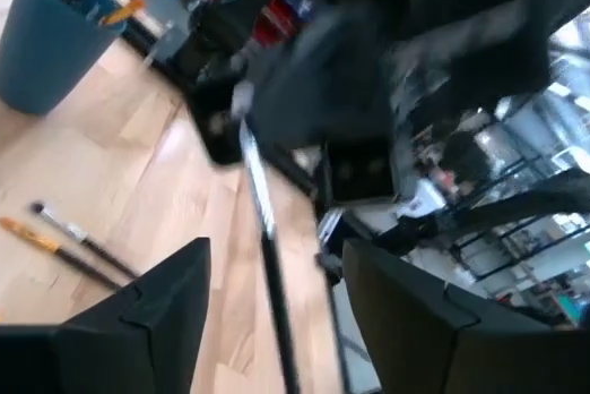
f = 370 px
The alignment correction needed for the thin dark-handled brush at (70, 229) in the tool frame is 159mm left and 78mm down.
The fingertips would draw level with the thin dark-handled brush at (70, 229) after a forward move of 183mm.
